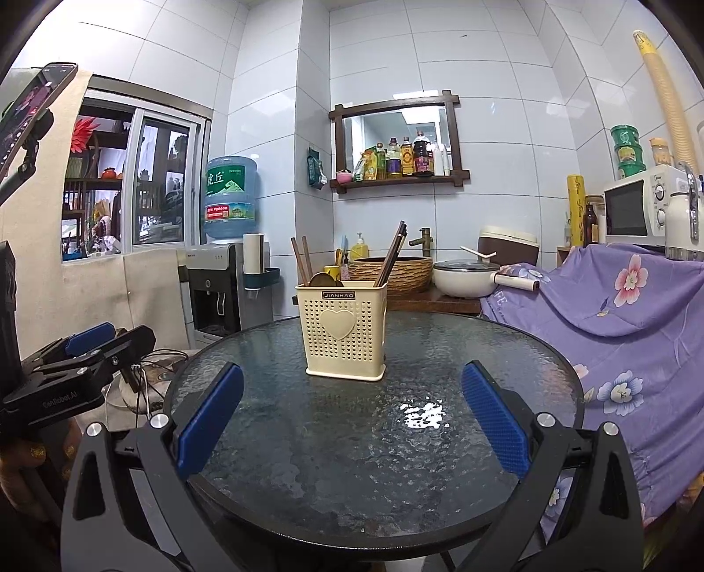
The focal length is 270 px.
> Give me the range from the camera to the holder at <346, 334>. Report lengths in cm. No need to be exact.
approx. 42 cm
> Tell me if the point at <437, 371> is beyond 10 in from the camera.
yes
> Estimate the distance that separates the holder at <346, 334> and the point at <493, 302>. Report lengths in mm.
approx. 716 mm
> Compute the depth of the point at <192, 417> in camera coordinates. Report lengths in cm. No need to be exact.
approx. 7 cm
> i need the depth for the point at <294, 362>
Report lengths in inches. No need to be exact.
approx. 20 in
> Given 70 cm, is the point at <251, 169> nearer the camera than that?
no
